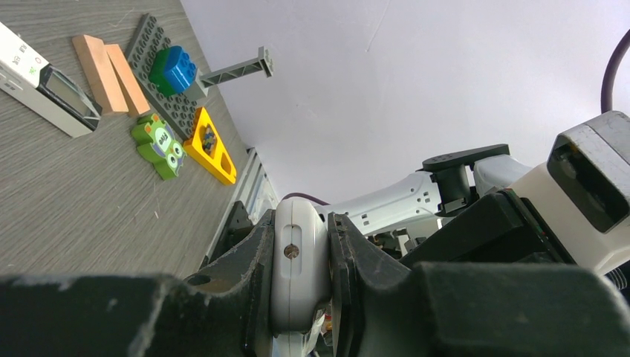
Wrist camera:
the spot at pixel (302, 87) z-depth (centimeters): 68.3
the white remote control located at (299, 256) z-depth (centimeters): 10.6
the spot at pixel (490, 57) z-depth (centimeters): 65.8
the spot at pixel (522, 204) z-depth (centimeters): 17.3
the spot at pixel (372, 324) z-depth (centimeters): 5.7
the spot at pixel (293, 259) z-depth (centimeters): 10.5
